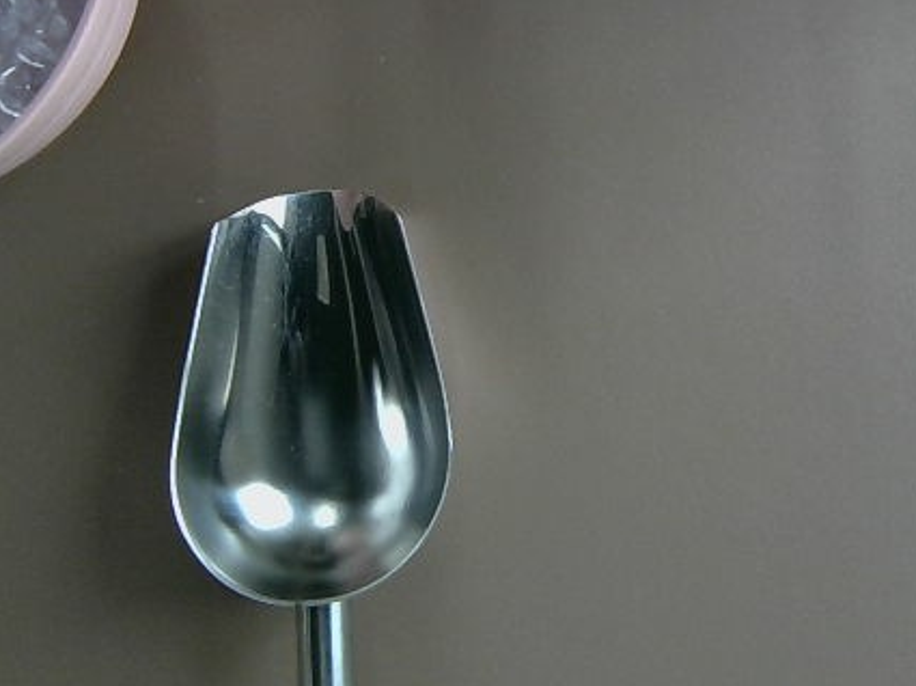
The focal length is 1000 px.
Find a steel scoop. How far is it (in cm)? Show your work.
Position in the image: (315, 393)
Endpoints: (173, 444), (446, 481)
Size in the image = sqrt((446 - 173)^2 + (481 - 444)^2) = 275 px
Physical size ≈ 9.8 cm
Depth = focal length * physical size / size in the image = 1000 * 9.8 / 275 = 35.6 cm
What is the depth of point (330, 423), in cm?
36.3
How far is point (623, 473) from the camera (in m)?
0.392
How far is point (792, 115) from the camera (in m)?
0.399
